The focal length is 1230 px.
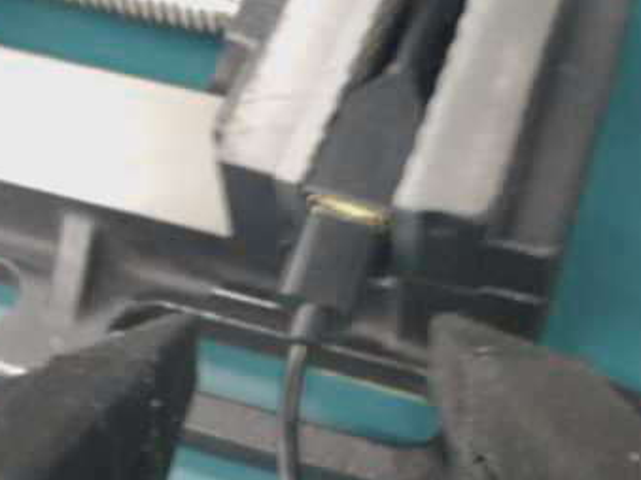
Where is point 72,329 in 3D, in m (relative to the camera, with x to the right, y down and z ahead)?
(-0.054, 0.019, 0.266)

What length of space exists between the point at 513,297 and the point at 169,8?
0.11 m

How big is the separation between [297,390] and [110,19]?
159 mm

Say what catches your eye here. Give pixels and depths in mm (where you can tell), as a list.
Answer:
- thin USB cable [290, 465]
- fixed female connector [390, 101]: 244 mm

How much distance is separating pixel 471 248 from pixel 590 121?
0.128 ft

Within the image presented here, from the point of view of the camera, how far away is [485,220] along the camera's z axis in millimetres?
226

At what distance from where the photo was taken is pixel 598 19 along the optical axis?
0.26 meters

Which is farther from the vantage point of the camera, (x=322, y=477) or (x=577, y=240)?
(x=577, y=240)

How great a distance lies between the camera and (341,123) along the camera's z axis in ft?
0.79

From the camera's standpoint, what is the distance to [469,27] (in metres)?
0.25

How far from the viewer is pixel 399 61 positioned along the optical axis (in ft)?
0.83

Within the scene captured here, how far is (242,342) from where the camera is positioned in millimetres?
270

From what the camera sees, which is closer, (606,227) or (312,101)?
(312,101)

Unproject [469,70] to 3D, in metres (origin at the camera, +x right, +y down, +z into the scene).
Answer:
(0.029, -0.033, 0.244)

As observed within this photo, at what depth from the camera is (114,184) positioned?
0.27m

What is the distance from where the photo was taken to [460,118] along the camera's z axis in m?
0.24

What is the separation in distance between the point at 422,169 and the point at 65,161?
0.09m
